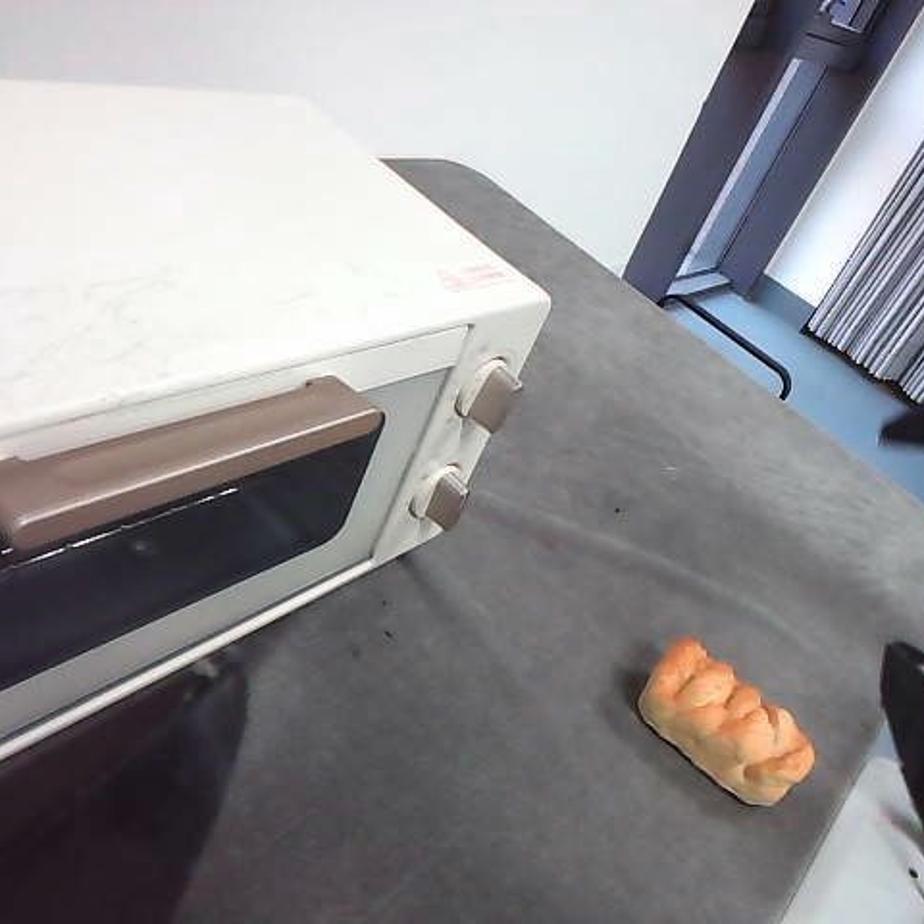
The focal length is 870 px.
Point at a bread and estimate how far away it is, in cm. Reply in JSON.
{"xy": [726, 722], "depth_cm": 51.0}
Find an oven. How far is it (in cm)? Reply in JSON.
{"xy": [187, 328], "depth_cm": 29.9}
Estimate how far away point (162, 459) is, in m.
0.265
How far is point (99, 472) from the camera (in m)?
0.251
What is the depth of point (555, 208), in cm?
141.3
